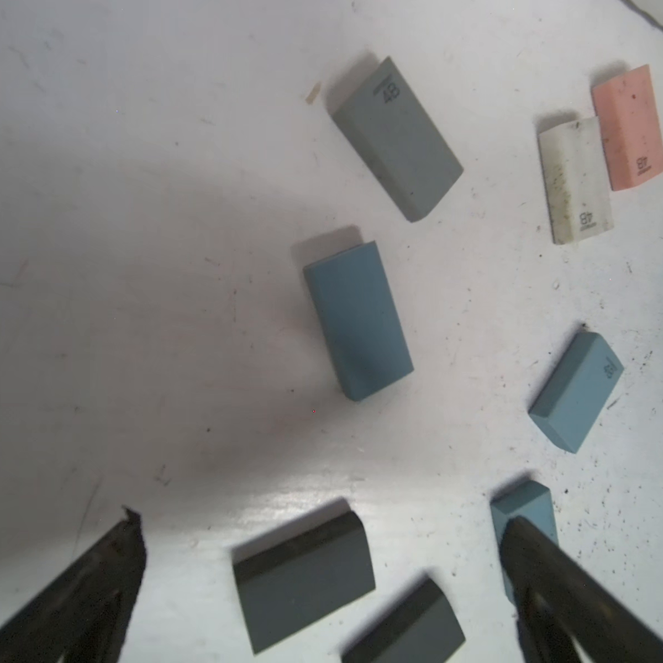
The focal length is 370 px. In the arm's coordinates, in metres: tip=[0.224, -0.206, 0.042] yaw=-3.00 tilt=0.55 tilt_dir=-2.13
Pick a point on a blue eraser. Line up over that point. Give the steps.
Blue eraser: pixel (583, 380)
Spot straight below the gripper: (282, 479)
Gap right in the image ≈ 0.129 m
Gap up in the image ≈ 0.025 m
Image right, in the arm's axes = (cos(yaw), sin(yaw)) = (cos(-3.00), sin(-3.00)) = (-0.990, -0.141)
Image up, in the arm's axes = (-sin(yaw), cos(yaw)) = (0.141, -0.990)
Move = gap right × image right + gap up × image up = 0.129 × (-0.990, -0.141) + 0.025 × (0.141, -0.990) = (-0.124, -0.043) m
Goal = tip + move = (0.224, -0.206) + (-0.124, -0.043) = (0.100, -0.249) m
Length of the move = √((-0.124)² + (-0.043)²) = 0.131 m
Already lined up (within 0.02 m)? 0.131 ≥ 0.02, so no
